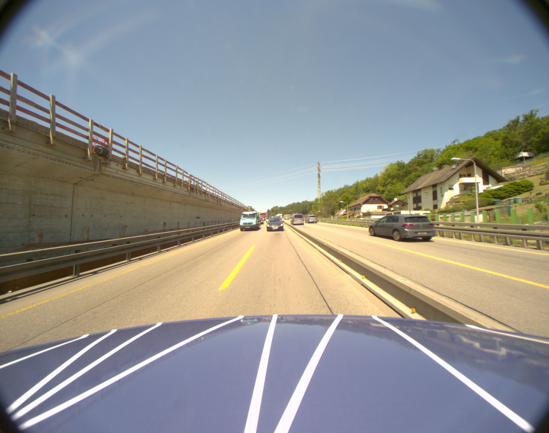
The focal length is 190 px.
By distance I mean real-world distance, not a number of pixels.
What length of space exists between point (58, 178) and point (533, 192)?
57.4 metres

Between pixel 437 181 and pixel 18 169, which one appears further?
pixel 437 181

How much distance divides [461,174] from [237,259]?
5480 centimetres

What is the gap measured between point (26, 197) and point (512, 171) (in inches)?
3321

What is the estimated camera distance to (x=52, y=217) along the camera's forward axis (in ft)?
26.2

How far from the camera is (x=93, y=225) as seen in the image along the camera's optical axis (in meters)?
9.82

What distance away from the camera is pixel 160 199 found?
50.7 feet

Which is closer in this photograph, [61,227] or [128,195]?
[61,227]

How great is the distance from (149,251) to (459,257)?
1357cm

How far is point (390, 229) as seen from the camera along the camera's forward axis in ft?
35.5

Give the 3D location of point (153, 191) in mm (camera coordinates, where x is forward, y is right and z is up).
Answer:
(13275, -8391, 1902)

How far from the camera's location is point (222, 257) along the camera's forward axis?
8.20 m

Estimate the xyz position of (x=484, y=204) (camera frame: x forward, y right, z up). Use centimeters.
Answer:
(3386, 3661, 244)

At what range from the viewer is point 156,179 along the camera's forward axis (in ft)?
43.3

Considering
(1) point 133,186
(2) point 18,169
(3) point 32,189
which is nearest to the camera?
(2) point 18,169

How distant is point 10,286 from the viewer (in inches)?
158

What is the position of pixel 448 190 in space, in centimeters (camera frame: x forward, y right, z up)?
(3964, 3557, 586)

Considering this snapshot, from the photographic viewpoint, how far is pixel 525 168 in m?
49.7

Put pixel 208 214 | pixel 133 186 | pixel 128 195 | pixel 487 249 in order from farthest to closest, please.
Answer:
pixel 208 214 → pixel 128 195 → pixel 133 186 → pixel 487 249

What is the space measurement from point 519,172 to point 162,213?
73773 mm

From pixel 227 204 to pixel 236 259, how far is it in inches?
1118

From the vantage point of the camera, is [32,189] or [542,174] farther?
[542,174]

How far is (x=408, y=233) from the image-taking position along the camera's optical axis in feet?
30.5
